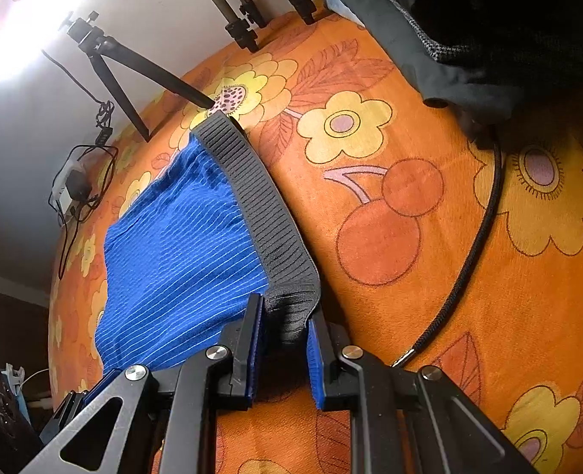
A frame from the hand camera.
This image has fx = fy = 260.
extra camera distance the spot at pixel (156,194) compared to the spot at pixel (374,62) (cm): 4.8
the spot at pixel (196,388) distance from lens (cm): 6.3
the spot at pixel (84,315) camera range (cm): 27.1
the spot at pixel (432,117) depth estimate (cm): 14.3
the spot at pixel (378,257) depth (cm): 13.3
